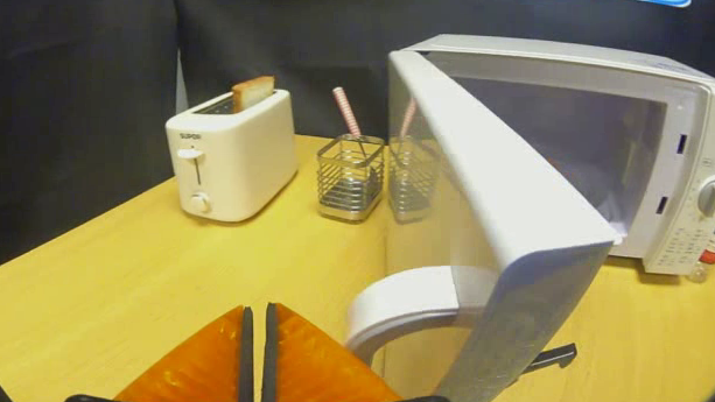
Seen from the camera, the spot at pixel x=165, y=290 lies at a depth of three hundred sixty-nine millimetres.
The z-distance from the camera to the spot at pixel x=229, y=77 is eight hundred forty-seven millimetres.
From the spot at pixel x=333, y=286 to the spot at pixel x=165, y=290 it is one hundred eighty-two millimetres.
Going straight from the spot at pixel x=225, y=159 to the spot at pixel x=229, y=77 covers five hundred twenty-one millimetres.
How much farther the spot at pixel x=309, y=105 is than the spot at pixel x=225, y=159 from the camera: three hundred seventy-four millimetres.
